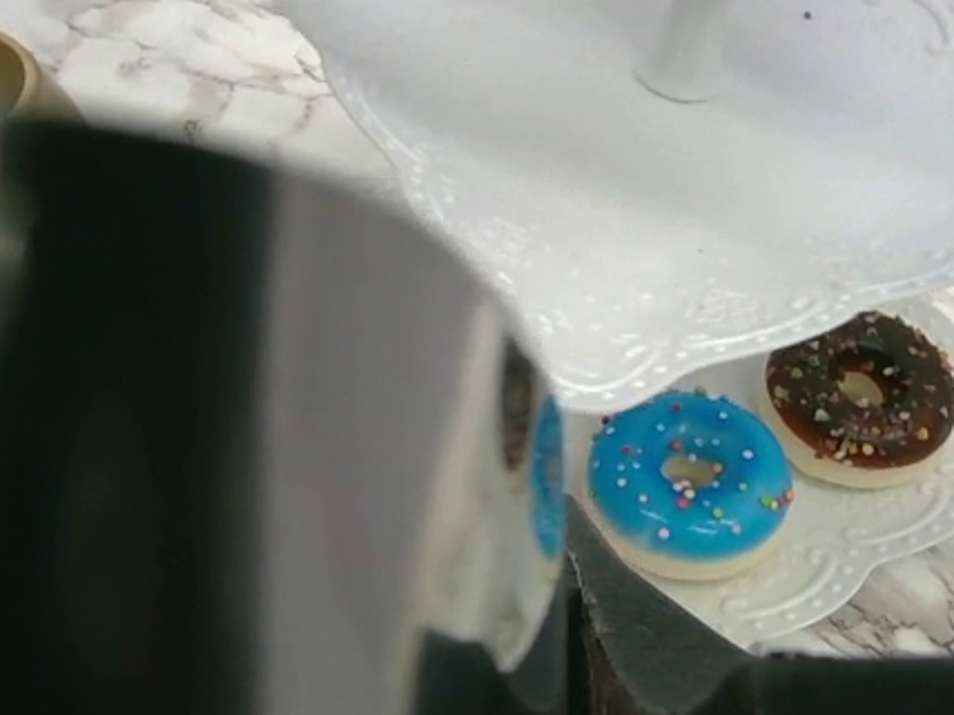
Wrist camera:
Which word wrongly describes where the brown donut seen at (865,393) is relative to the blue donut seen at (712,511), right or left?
left
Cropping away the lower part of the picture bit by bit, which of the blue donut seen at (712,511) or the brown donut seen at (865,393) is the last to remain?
the brown donut
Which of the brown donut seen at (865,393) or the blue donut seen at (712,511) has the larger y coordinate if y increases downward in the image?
the blue donut
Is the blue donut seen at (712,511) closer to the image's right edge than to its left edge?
yes
